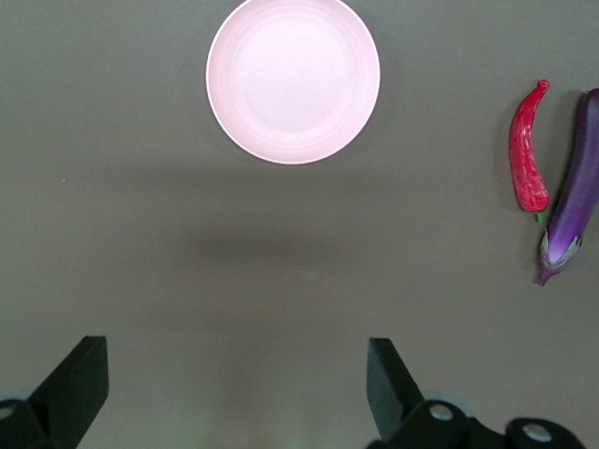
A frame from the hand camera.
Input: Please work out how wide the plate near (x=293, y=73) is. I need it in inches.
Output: Around 7.7 inches
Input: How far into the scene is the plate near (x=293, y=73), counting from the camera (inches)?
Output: Around 20.1 inches
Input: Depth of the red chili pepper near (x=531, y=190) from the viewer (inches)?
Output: Around 21.1 inches
